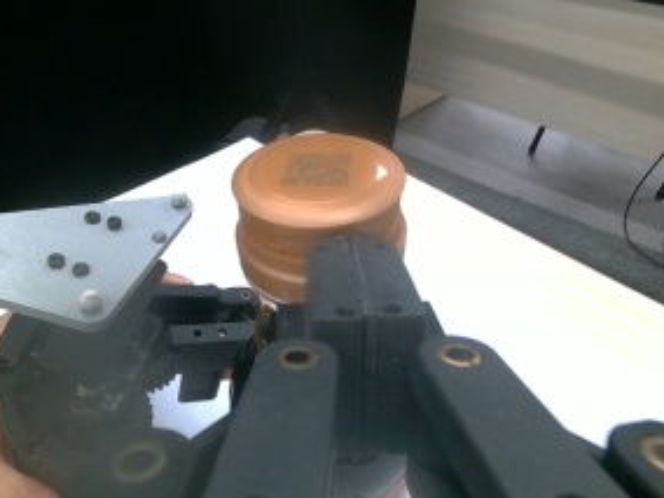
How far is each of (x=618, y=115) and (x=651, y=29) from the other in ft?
0.692

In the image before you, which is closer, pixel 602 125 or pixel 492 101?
pixel 602 125

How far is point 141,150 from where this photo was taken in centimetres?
98.2

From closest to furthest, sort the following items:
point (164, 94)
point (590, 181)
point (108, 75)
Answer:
point (108, 75), point (164, 94), point (590, 181)

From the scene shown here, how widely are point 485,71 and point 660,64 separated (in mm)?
428

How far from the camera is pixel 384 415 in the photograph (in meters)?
0.083

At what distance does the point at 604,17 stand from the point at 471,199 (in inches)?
24.36

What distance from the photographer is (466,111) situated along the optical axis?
206.3 cm

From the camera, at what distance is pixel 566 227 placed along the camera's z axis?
1.551 m

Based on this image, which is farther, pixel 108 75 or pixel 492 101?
pixel 492 101

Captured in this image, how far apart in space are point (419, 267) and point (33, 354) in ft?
1.080

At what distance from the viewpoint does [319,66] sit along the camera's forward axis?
1.169m

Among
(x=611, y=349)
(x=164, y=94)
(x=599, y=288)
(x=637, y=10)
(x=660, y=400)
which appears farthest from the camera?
(x=637, y=10)

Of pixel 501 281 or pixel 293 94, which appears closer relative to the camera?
pixel 501 281

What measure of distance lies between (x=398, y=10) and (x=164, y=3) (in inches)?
23.96

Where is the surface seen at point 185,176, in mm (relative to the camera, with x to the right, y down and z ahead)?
(-160, -79, 546)

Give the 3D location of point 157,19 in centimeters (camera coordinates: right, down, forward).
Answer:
(-30.5, -40.1, 86.4)

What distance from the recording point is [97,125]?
0.891 metres

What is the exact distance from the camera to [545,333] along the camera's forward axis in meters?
0.385

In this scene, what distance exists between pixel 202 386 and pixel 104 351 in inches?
2.30

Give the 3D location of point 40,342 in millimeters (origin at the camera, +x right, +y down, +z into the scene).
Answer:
(-87, 28, 147)

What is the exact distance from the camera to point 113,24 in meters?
0.816

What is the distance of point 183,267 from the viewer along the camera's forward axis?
436mm
